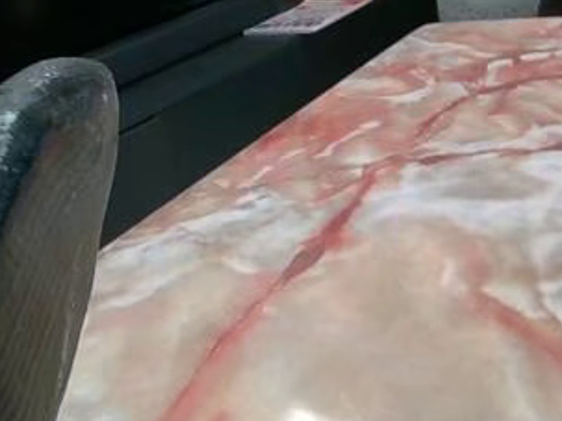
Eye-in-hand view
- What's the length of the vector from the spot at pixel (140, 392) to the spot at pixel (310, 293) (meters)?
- approximately 0.100 m
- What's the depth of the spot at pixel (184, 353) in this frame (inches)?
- approximately 14.7 in
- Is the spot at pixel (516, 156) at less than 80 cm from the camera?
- yes
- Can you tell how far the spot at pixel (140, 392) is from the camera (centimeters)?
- approximately 35.3 cm
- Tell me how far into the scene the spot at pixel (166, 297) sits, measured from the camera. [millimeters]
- approximately 420 mm
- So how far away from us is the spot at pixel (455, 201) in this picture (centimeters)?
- approximately 46.1 cm
